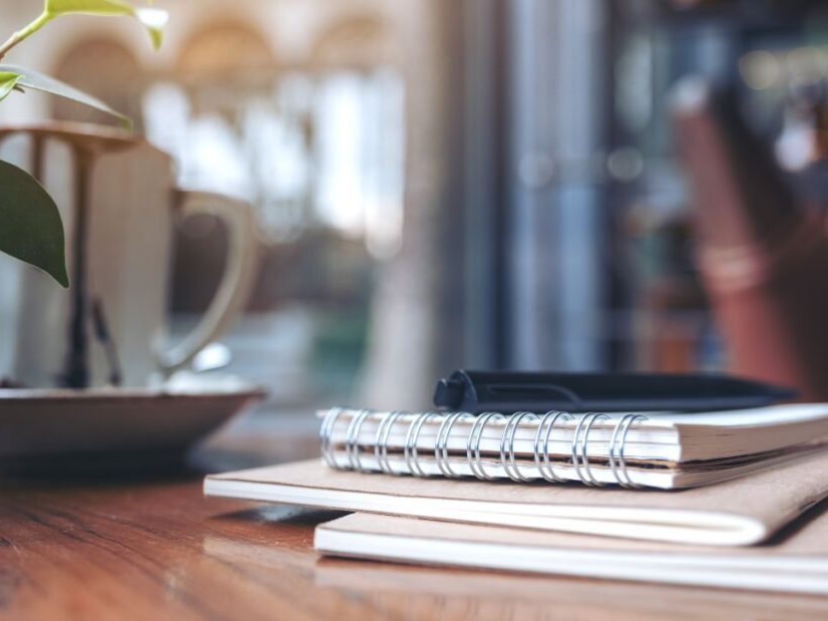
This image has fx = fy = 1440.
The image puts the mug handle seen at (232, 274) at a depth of 64.6 centimetres.
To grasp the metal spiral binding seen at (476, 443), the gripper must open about 1.7 centimetres.
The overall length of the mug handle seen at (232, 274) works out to 7.5 centimetres.
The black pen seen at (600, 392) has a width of 1.2 centimetres.
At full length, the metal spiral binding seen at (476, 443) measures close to 8.3 centimetres.
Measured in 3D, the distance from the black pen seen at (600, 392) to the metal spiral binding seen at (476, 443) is 7.9 centimetres.
